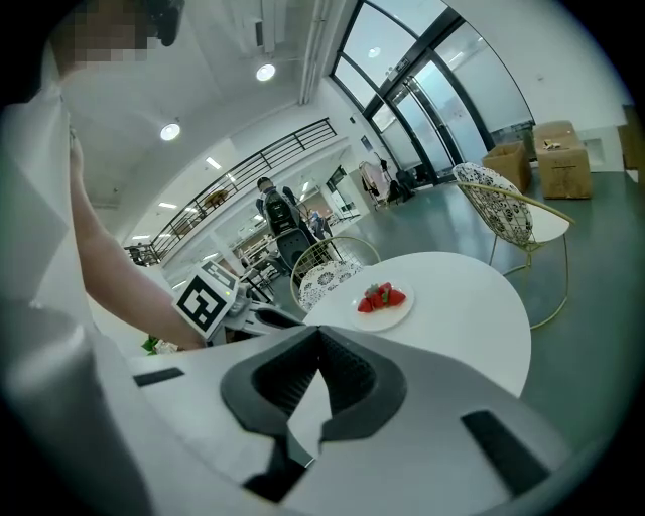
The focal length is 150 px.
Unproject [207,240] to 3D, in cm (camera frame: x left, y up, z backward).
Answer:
(382.2, 42.8, -438.4)

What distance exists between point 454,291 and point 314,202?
7094 mm

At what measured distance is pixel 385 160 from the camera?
11.381ft

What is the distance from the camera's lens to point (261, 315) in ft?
0.760

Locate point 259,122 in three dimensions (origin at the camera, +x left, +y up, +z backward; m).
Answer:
(2.127, 4.467, -4.047)

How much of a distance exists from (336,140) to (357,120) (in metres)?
1.001

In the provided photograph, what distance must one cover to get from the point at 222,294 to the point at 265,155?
5441mm

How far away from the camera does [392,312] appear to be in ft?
0.905

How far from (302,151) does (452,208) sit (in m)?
4.278

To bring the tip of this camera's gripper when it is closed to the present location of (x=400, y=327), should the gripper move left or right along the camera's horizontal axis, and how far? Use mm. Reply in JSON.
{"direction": "right", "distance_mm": 150}

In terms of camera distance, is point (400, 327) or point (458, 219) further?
point (458, 219)

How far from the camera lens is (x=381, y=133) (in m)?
3.505

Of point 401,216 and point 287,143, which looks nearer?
point 401,216

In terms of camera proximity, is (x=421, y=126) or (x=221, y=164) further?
(x=221, y=164)

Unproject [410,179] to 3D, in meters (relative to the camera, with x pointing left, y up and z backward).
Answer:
(-2.410, 1.992, -3.575)

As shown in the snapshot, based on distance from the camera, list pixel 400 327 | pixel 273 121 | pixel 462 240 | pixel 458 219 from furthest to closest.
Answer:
1. pixel 273 121
2. pixel 458 219
3. pixel 462 240
4. pixel 400 327

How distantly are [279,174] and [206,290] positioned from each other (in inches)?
194.94

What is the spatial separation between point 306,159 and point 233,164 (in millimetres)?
2498

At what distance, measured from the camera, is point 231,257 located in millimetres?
4347

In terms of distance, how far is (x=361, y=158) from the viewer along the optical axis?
4.517m

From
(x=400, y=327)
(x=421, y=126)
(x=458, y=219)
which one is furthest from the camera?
(x=421, y=126)

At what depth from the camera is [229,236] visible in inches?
187.26

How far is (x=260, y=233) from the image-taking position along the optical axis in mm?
5104

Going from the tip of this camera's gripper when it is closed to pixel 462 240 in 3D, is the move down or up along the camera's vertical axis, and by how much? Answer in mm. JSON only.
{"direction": "up", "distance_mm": 189}

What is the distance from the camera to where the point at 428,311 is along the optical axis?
9.16 inches

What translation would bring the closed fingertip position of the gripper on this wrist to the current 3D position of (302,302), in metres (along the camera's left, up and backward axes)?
(0.101, -0.229, -0.733)

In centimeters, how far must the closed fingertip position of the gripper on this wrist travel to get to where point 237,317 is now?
13.1
